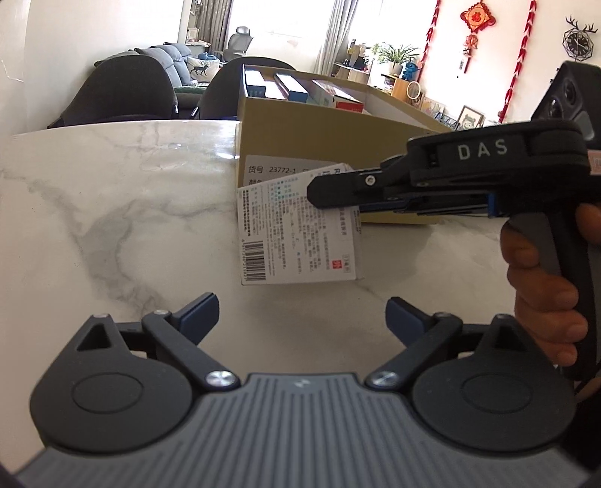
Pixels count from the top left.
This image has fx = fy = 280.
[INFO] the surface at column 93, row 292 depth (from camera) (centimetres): 16.6
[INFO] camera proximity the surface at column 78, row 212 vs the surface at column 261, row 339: surface at column 261, row 339
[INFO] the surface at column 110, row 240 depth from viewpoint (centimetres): 20.9
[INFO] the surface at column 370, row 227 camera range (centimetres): 30.6
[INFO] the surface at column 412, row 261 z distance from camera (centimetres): 27.4
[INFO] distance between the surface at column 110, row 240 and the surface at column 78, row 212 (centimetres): 7.0
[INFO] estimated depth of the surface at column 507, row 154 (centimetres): 7.0
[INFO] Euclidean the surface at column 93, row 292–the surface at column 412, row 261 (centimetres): 29.2
